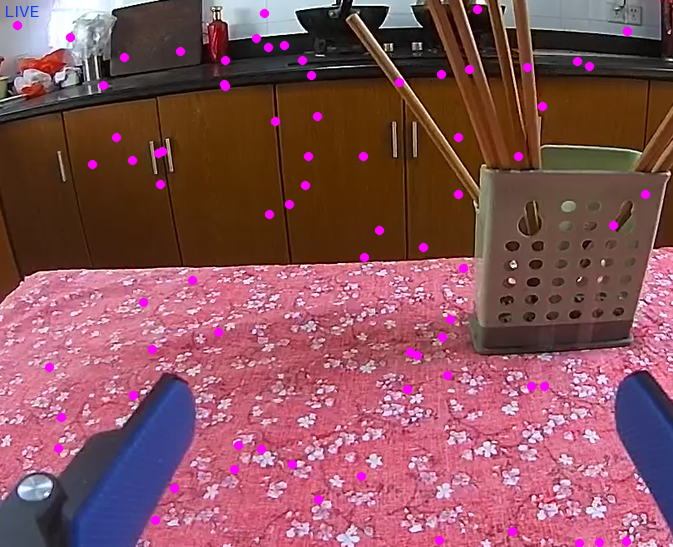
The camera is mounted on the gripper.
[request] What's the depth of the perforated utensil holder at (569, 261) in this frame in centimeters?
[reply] 32.4
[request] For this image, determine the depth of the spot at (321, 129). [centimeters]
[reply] 145.9
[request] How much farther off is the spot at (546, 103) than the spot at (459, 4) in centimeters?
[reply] 114.7
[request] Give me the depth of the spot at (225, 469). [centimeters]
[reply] 27.9
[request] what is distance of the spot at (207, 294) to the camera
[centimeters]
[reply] 47.6
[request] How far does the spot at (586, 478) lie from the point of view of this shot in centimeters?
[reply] 24.3
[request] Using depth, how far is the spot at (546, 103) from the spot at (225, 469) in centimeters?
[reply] 143.0
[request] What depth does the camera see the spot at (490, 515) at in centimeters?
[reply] 23.5
